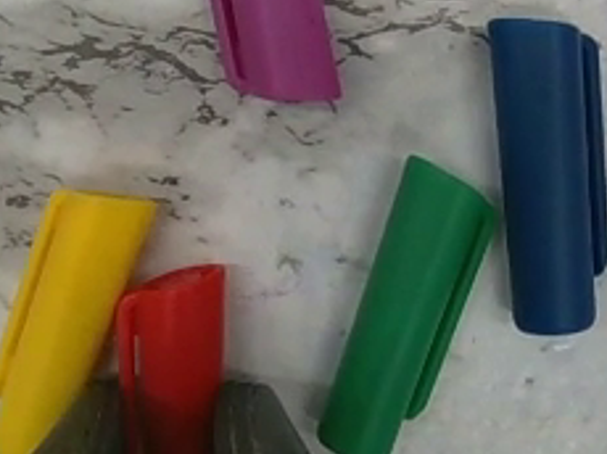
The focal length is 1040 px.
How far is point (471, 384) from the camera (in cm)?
14.9
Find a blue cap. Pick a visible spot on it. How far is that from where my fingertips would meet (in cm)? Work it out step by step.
Where the fingertips would meet: at (176, 402), depth ≈ 14.9 cm
Blue cap: at (550, 125), depth ≈ 13.2 cm
Ahead = object depth - fingertip depth = 13.2 - 14.9 = -1.7 cm
Right of the fingertips ≈ 4.8 cm
Down from the fingertips ≈ -3.7 cm
Distance = sqrt(ahead^2 + right^2 + down^2) = sqrt((-1.7)^2 + 4.8^2 + (-3.7)^2) = 6.3 cm
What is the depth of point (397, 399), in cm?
14.1
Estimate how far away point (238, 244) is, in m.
0.147
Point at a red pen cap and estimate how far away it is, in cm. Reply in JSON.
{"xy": [170, 323], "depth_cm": 13.8}
